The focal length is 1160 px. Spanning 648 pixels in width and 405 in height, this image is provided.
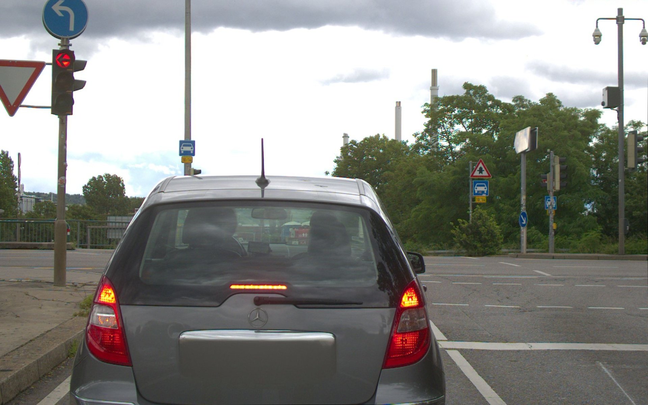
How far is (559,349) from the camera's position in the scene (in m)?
11.3

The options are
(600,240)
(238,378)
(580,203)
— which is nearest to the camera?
(238,378)

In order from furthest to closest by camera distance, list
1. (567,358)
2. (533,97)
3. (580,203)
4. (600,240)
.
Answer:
(533,97) → (580,203) → (600,240) → (567,358)

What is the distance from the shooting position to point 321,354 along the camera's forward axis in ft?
16.8

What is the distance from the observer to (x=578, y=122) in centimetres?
5726

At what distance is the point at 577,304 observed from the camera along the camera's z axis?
1634 centimetres

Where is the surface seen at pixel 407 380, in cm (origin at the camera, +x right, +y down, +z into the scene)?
(38, 79, 509)

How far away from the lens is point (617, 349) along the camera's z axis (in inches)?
447

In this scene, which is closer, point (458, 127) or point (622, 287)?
point (622, 287)

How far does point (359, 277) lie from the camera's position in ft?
17.5

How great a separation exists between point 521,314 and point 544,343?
10.4 ft

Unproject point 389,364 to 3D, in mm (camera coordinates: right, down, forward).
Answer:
(301, 731, 5127)

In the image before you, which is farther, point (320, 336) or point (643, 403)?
point (643, 403)

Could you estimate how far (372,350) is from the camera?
5.11 m

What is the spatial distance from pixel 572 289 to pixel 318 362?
574 inches

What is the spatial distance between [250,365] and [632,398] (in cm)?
454

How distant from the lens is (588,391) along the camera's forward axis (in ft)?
29.5

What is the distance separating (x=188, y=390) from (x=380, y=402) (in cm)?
85

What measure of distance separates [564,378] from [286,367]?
5082mm

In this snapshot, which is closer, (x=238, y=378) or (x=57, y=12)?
(x=238, y=378)

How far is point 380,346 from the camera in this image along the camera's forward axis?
16.7ft

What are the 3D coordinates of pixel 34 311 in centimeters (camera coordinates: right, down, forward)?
(-308, 120, 1237)

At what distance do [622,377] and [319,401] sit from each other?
17.1 ft
